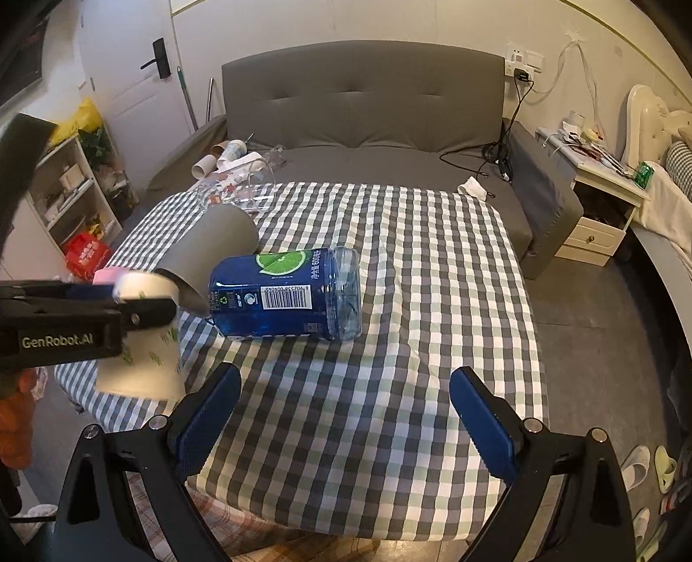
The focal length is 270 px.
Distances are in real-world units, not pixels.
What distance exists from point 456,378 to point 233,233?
0.722ft

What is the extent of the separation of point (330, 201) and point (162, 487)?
0.34 metres

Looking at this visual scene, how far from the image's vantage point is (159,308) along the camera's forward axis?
13.5 centimetres

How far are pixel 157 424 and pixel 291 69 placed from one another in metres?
1.16

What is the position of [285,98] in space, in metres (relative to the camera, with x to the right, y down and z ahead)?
(-0.241, -0.733, 0.893)

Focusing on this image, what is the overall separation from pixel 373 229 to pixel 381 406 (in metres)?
0.19

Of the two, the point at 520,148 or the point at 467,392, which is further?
the point at 520,148

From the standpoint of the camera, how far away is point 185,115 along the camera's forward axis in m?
1.07

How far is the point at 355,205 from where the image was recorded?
1.099 ft

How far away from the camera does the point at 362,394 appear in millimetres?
185

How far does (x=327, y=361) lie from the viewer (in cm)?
20.6

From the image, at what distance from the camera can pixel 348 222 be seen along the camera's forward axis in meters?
0.31

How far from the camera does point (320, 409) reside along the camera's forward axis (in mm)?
179

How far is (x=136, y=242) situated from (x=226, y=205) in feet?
0.79

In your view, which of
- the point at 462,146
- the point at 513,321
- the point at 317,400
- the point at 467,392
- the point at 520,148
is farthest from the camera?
the point at 462,146

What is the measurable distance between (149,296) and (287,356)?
11.6cm

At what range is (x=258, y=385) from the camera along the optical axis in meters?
0.19

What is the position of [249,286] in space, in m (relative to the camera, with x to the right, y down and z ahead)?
(-0.065, 0.004, 0.178)

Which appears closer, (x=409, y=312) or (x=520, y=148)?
(x=409, y=312)

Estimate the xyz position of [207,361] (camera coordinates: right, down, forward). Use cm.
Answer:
(-12.1, 6.9, 20.9)

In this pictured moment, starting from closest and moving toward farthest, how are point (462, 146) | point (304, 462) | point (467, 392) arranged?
point (467, 392) < point (304, 462) < point (462, 146)

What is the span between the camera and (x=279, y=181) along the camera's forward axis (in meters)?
0.83

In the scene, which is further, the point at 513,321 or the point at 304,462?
the point at 513,321
